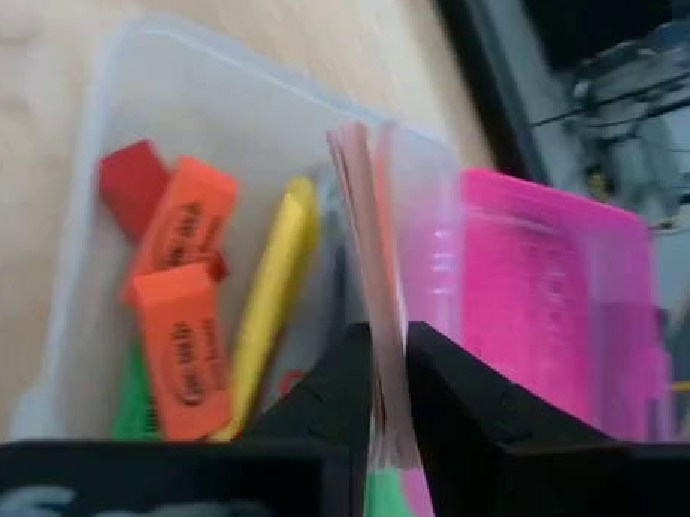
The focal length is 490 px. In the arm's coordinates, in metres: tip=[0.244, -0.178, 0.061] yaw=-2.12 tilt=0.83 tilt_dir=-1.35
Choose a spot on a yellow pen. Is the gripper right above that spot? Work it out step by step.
Yellow pen: pixel (271, 316)
Going straight down, the gripper lands at: (259, 341)
Offset right in the image ≈ 0.003 m
Offset up in the image ≈ 0.008 m
Image right, in the arm's axes = (cos(yaw), sin(yaw)) = (cos(-2.12), sin(-2.12)) = (-0.522, -0.853)
Image up, in the arm's axes = (-sin(yaw), cos(yaw)) = (0.853, -0.522)
Move = offset right × image right + offset up × image up = 0.003 × (-0.522, -0.853) + 0.008 × (0.853, -0.522) = (0.005, -0.007) m
New position = tip + move = (0.244, -0.178) + (0.005, -0.007) = (0.249, -0.185) m
Length of the move = √(0.005² + (-0.007)²) = 0.009 m
Lined up (within 0.02 m)? 0.009 < 0.02, so yes
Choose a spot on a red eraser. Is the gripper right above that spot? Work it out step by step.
Red eraser: pixel (135, 181)
Going straight down, the gripper lands at: (259, 341)
Offset right in the image ≈ -0.042 m
Offset up in the image ≈ 0.045 m
Image right, in the arm's axes = (cos(yaw), sin(yaw)) = (cos(-2.12), sin(-2.12)) = (-0.522, -0.853)
Image up, in the arm's axes = (-sin(yaw), cos(yaw)) = (0.853, -0.522)
Move = offset right × image right + offset up × image up = -0.042 × (-0.522, -0.853) + 0.045 × (0.853, -0.522) = (0.060, 0.012) m
New position = tip + move = (0.244, -0.178) + (0.060, 0.012) = (0.304, -0.166) m
Length of the move = √(0.060² + 0.012²) = 0.061 m
Lined up (within 0.02 m)? 0.061 ≥ 0.02, so no
